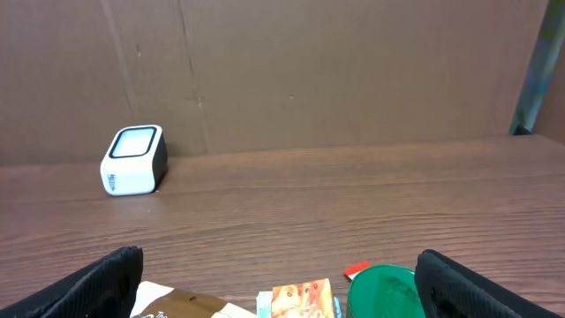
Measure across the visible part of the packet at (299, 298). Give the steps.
Actual size: about 5.0 cm
Endpoints: (271, 298), (332, 298)
Size in pixels = 332 - 271 = 61 px
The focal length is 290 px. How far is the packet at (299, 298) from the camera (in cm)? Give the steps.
Distance from the camera = focal length * actual size / size in pixels = 290 * 5.0 / 61 = 23.8 cm
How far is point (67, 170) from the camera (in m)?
0.62
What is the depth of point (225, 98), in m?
0.59
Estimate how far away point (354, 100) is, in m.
0.59
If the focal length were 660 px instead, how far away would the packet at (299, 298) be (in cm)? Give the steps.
Distance from the camera = focal length * actual size / size in pixels = 660 * 5.0 / 61 = 54.1 cm
